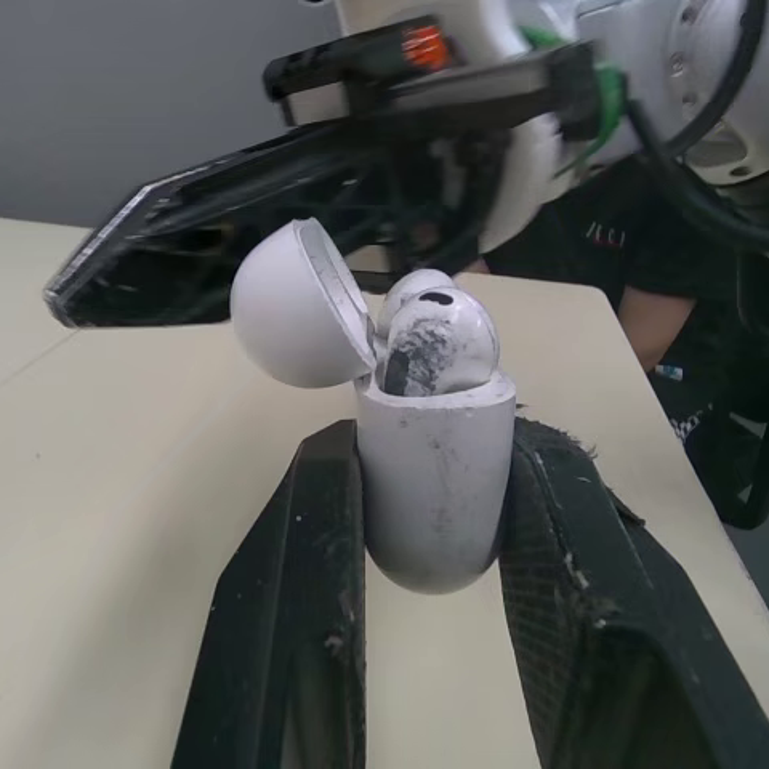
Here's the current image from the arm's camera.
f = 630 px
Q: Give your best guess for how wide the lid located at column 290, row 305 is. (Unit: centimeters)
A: 1.7 centimeters.
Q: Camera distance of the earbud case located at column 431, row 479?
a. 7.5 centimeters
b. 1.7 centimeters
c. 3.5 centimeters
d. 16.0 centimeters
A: a
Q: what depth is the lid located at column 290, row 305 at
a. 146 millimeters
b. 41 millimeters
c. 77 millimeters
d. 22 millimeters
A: c
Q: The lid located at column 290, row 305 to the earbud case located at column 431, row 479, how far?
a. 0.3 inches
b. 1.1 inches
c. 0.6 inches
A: b
